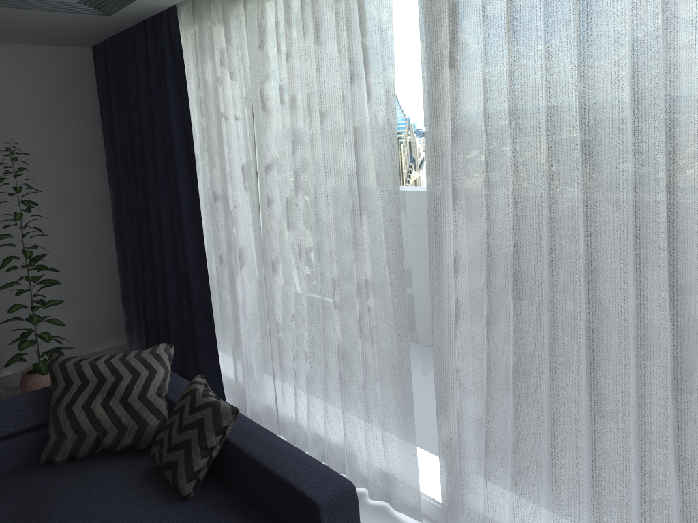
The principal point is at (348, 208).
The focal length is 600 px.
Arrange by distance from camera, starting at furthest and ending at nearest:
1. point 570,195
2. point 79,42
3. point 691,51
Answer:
point 79,42 > point 570,195 > point 691,51

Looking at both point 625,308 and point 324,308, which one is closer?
point 625,308

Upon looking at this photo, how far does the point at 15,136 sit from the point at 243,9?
7.74 ft

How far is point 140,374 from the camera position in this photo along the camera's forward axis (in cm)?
285

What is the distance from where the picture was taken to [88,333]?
16.1 feet

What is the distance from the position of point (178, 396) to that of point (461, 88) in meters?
2.01

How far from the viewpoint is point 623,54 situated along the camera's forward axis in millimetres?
1692

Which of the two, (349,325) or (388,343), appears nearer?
(388,343)

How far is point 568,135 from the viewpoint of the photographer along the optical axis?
1.84 metres

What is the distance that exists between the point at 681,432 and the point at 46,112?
4592 mm

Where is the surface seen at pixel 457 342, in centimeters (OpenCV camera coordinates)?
(39, 49, 218)

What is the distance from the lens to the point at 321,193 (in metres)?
2.88

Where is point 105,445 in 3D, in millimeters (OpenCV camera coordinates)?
(-1100, 1075, 2725)

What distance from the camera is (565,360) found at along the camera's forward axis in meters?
1.92

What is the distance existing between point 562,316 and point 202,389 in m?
1.58

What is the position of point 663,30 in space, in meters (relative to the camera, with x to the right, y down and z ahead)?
(0.79, -0.45, 1.52)

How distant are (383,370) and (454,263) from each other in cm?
77

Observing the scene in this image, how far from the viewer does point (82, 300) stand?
485 cm

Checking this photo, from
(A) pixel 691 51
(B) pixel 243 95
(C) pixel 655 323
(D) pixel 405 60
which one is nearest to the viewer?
(A) pixel 691 51

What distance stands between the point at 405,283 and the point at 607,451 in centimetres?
107

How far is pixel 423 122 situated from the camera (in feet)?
8.05

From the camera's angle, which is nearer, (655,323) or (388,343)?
(655,323)

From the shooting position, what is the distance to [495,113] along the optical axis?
2005 millimetres
